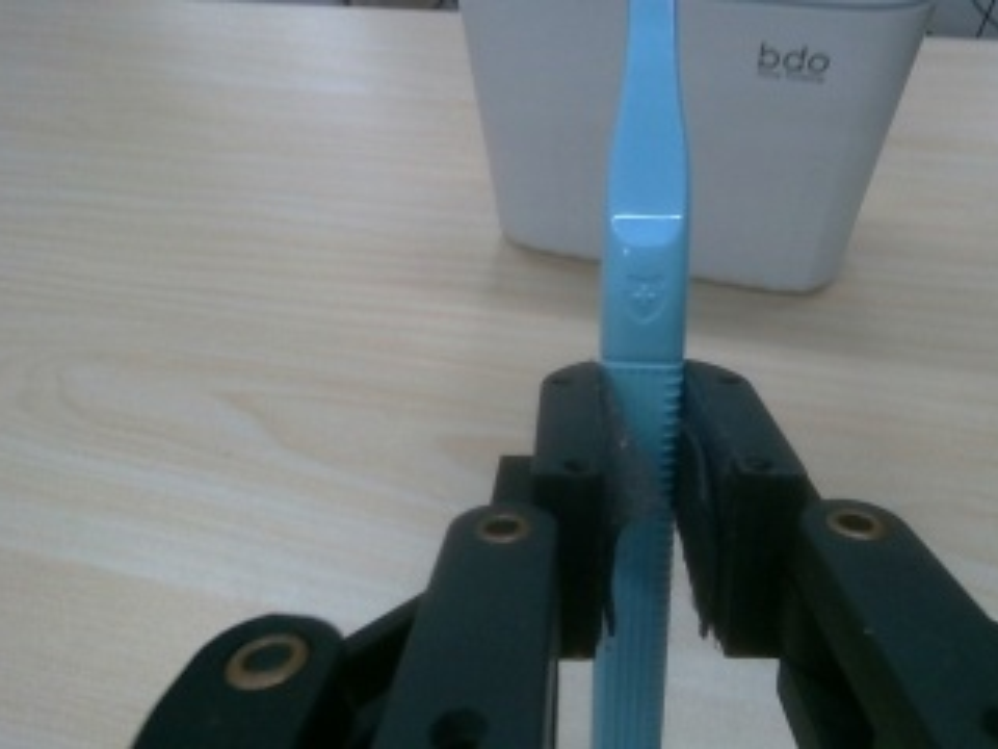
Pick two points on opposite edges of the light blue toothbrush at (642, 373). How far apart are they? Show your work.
Physical size ≈ 1.0 cm
Opposite edges: (606, 373), (680, 375)
Size in pixels = √((680 - 606)² + (375 - 373)²) = 74 px
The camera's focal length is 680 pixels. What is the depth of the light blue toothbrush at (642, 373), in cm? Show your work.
Distance from the camera = focal length × physical size / size in pixels = 680 × 1.0 / 74 = 9.2 cm
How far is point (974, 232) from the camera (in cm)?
29.0
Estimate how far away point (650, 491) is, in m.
0.096
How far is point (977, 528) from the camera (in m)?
0.201
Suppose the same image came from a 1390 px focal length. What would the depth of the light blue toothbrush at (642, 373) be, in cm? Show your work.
Distance from the camera = focal length × physical size / size in pixels = 1390 × 1.0 / 74 = 18.8 cm
